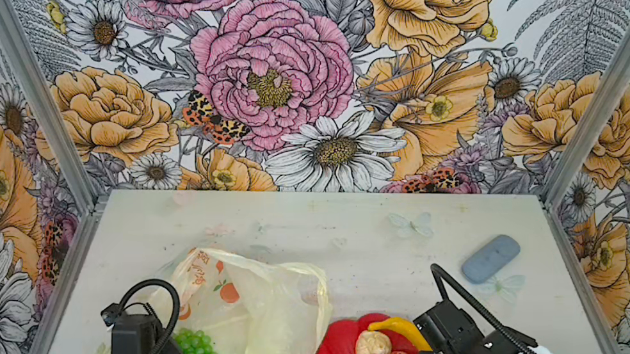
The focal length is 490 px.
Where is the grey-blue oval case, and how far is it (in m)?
(493, 256), 1.088 m
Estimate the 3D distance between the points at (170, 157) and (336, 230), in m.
0.441
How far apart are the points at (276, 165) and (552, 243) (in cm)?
68.9
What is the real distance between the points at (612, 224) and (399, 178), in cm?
48.1
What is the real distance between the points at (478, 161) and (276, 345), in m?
0.687
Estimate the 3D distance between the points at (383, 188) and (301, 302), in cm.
50.4
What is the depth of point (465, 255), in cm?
112.7
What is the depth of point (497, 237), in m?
1.139
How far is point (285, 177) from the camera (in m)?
1.237
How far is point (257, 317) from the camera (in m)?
0.894
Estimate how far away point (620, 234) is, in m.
1.023
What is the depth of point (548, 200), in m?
1.275
